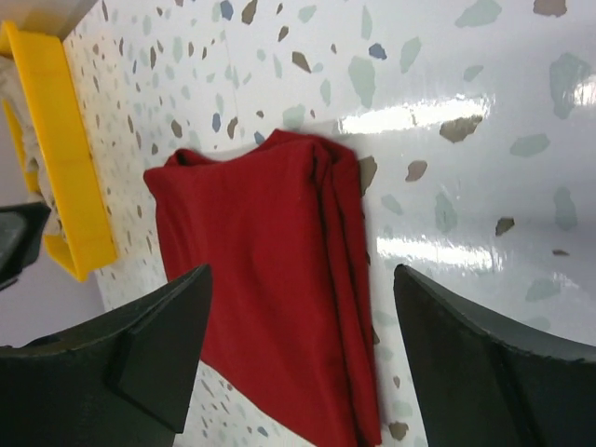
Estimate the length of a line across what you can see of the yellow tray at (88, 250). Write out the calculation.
Real size ≈ 34.5 cm
Edges: (25, 32), (87, 274)
Size in the image = sqrt((87 - 25)^2 + (274 - 32)^2) = 250 px
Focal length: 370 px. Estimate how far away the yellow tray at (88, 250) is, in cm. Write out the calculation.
Depth = focal length * real size / size in the image = 370 * 34.5 / 250 = 51.1 cm
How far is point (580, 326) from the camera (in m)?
0.148
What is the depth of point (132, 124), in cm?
41.2
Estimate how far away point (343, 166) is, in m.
0.203
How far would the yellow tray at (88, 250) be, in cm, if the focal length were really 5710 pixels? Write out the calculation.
Depth = focal length * real size / size in the image = 5710 * 34.5 / 250 = 788.0 cm
